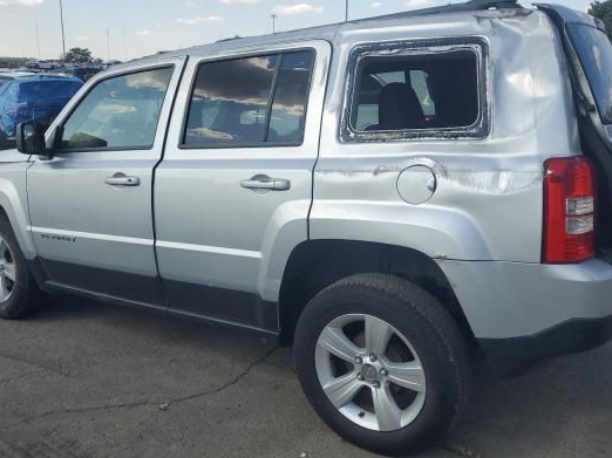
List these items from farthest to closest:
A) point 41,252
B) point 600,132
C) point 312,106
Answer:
point 41,252 > point 312,106 > point 600,132

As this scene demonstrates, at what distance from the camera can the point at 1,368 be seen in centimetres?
379

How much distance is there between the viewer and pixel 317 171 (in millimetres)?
2868

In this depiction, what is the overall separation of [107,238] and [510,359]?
237 centimetres

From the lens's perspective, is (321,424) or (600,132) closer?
(600,132)

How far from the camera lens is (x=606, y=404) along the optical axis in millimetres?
3250

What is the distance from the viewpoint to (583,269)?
243 cm

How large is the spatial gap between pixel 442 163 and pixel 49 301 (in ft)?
11.5

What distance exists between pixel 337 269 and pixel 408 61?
1056 millimetres

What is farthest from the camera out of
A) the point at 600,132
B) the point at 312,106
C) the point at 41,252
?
the point at 41,252

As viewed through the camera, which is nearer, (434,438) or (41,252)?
(434,438)

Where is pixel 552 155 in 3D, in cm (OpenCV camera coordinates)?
(94, -28, 239)

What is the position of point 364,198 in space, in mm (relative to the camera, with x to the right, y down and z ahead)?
(251, -132, 2731)

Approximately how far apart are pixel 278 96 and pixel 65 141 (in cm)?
167

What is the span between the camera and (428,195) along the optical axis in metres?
2.57

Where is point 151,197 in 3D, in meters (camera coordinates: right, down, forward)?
(-0.85, -0.17, 3.47)

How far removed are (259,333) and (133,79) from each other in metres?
1.75

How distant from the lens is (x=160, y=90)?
3639 mm

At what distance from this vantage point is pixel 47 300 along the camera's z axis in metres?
4.79

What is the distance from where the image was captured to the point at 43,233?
4.11 meters

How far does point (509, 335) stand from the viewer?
8.28 ft

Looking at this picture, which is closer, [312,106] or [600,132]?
[600,132]

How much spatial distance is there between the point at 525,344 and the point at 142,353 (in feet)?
7.97
